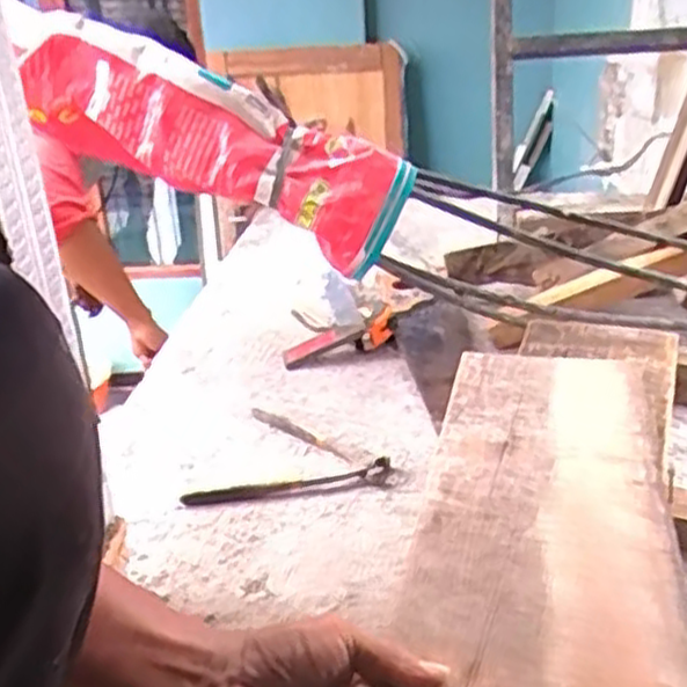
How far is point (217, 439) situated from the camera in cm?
106.9

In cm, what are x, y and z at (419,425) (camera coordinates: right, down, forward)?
(9.0, 9.7, 103.7)

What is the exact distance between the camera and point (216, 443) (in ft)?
3.484

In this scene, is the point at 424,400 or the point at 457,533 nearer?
the point at 457,533

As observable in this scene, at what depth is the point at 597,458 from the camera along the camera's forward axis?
72.6 centimetres

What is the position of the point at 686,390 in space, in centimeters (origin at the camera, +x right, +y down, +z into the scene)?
(39.9, 5.5, 101.6)

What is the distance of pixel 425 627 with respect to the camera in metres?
0.539

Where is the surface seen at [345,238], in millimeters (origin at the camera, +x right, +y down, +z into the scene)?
(3, -134, 1122)

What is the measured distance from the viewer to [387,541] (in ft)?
2.802

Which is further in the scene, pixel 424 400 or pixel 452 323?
pixel 452 323

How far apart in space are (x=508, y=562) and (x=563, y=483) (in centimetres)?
12.3

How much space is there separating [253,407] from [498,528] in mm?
506

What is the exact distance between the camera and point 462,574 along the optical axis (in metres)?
0.584

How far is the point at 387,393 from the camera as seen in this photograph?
1.116 m

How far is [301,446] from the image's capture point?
1.007 metres

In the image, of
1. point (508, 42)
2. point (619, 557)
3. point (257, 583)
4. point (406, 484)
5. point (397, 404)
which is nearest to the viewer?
point (619, 557)

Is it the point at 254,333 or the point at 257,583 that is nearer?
the point at 257,583

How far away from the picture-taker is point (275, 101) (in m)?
1.150

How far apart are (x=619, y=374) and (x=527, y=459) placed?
20.7cm

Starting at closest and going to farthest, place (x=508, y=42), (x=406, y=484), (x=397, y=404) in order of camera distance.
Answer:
1. (x=406, y=484)
2. (x=397, y=404)
3. (x=508, y=42)

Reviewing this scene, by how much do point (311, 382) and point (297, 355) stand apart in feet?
0.201

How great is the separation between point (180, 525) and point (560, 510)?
40.4 centimetres

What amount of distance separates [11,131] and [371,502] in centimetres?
50.7
